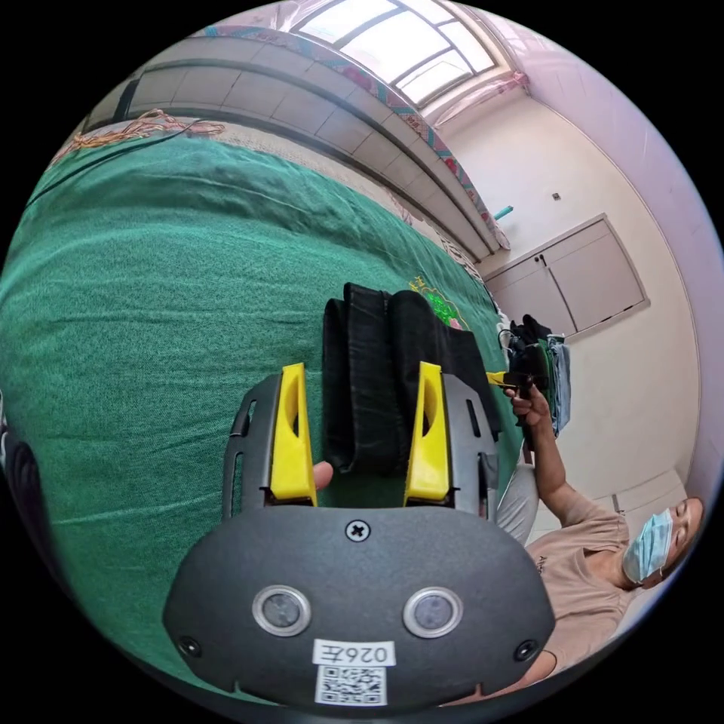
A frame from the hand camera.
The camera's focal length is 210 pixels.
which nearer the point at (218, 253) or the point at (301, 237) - the point at (218, 253)
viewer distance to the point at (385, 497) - 241 mm
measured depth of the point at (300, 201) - 318 mm
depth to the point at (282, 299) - 244 mm
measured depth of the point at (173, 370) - 144 mm
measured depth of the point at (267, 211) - 275 mm
